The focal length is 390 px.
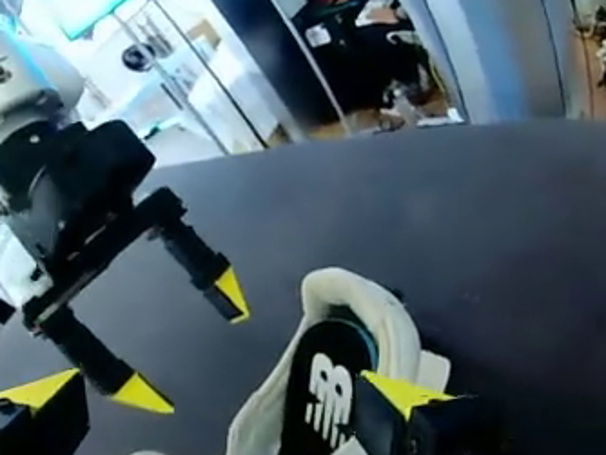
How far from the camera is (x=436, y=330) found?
11.08 inches

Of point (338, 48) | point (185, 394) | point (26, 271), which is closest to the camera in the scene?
point (185, 394)

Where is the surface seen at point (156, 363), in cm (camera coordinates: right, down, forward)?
(-16.2, 15.7, 39.7)

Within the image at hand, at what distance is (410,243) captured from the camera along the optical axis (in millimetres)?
356

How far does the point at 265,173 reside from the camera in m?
0.585

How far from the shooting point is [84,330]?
0.187 m

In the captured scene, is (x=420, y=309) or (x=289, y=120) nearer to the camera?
(x=420, y=309)

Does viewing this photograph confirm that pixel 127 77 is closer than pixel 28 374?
No

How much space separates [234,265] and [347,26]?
1.821m

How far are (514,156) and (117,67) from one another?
4067mm

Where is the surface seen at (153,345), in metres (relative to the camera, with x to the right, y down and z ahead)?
(-0.176, 0.144, 0.422)

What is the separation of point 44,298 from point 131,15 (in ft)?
12.493

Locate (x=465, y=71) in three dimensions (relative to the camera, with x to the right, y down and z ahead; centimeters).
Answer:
(34.1, -30.6, 68.3)

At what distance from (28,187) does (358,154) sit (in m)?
0.408

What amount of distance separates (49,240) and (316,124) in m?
2.155

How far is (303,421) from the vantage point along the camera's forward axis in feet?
0.693

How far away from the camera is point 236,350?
36.1 centimetres

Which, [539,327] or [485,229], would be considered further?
[485,229]

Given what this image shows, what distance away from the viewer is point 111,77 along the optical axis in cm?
354.1

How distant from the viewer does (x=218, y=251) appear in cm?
49.8

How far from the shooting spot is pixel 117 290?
55.7 centimetres

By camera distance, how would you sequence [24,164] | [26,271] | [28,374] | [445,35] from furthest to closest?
[26,271], [445,35], [28,374], [24,164]

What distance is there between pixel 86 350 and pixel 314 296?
0.442 feet
